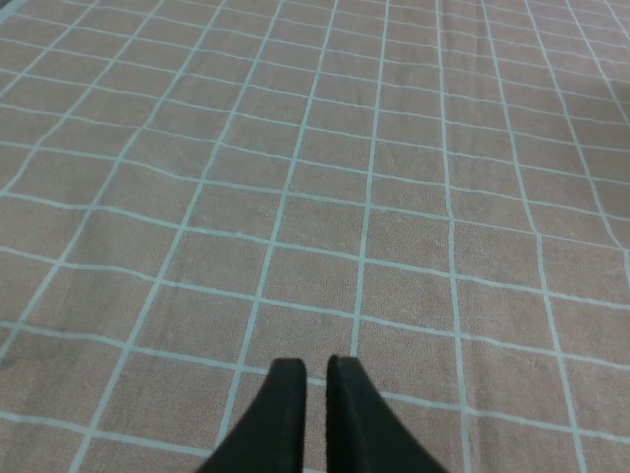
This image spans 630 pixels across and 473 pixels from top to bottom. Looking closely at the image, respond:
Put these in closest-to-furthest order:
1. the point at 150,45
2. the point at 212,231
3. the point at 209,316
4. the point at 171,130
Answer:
the point at 209,316
the point at 212,231
the point at 171,130
the point at 150,45

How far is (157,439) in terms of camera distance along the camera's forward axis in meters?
0.215

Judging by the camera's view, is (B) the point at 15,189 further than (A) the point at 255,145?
No

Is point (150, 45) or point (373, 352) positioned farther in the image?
point (150, 45)

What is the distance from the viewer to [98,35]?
1.433 feet

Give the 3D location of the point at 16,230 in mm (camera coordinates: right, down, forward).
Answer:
(-143, -3, 281)

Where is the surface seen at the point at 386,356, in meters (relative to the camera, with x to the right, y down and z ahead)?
(0.031, 0.053, 0.260)

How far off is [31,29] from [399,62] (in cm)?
27.7

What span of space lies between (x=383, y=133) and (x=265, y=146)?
8.3cm

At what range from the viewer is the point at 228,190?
32.7 centimetres

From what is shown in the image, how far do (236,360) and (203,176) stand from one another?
0.411 ft

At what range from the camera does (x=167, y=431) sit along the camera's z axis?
218 mm

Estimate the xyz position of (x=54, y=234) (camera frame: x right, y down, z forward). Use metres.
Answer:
(-0.125, -0.001, 0.283)

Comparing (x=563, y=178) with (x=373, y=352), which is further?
(x=563, y=178)

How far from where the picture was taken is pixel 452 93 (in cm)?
44.9

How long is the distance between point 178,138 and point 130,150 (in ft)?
0.099

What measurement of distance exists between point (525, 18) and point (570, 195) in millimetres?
286

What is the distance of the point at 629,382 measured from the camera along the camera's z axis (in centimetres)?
27.1

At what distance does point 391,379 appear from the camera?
25.2cm

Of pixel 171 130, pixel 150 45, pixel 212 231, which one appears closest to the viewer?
pixel 212 231

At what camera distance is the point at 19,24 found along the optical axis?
434mm

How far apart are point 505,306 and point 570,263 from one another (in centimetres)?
5.8

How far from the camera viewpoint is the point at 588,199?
0.374 meters
